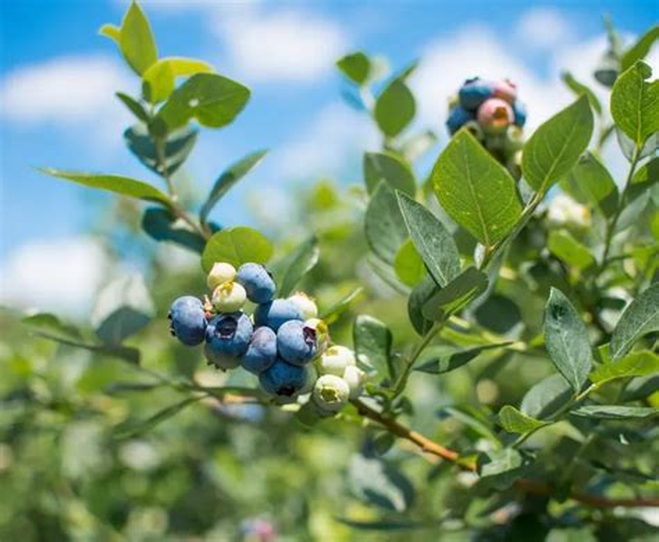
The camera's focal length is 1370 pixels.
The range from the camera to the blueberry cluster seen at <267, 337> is 15 in.
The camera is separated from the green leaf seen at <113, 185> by 17 in.
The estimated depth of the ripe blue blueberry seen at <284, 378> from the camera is 15 in.
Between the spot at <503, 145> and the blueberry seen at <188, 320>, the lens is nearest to the blueberry seen at <188, 320>.
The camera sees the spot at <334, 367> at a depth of 15 in.
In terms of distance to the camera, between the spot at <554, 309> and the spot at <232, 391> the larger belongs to the spot at <232, 391>.
